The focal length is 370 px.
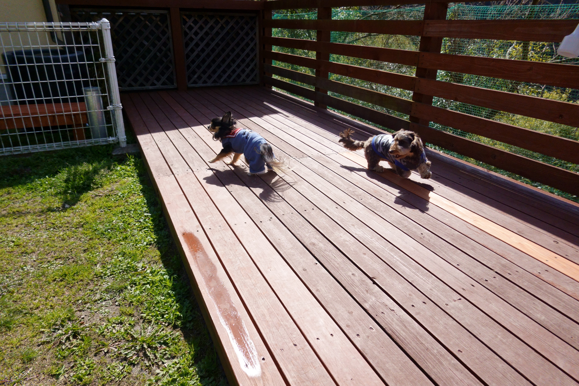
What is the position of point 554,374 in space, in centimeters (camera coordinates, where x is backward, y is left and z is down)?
(-152, -109, 75)

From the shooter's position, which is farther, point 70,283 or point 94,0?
point 94,0

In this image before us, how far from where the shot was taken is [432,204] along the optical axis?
9.68 ft

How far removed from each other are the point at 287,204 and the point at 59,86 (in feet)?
13.4

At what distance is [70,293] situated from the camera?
7.46 ft

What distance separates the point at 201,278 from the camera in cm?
204

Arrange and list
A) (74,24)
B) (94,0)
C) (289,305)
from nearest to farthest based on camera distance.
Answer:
(289,305) < (74,24) < (94,0)

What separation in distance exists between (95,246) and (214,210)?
0.91 meters

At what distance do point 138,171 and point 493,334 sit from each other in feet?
11.6

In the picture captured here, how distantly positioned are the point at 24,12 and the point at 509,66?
686 cm

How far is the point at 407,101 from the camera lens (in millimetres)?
4324

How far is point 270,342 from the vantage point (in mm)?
1634

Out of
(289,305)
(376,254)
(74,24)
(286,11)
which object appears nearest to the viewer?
(289,305)

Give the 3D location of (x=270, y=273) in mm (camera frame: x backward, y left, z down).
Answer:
(-2076, 108, 450)

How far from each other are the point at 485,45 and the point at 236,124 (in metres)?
3.11

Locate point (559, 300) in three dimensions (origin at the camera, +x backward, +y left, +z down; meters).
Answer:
(-1.93, -1.41, 0.56)

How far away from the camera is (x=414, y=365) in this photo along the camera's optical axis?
1.54m

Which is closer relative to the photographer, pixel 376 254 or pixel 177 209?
pixel 376 254

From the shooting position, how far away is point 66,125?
4242mm

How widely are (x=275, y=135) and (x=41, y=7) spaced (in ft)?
15.4

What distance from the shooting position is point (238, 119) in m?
5.29

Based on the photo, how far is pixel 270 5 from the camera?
7145 mm

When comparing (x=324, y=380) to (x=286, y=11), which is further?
(x=286, y=11)
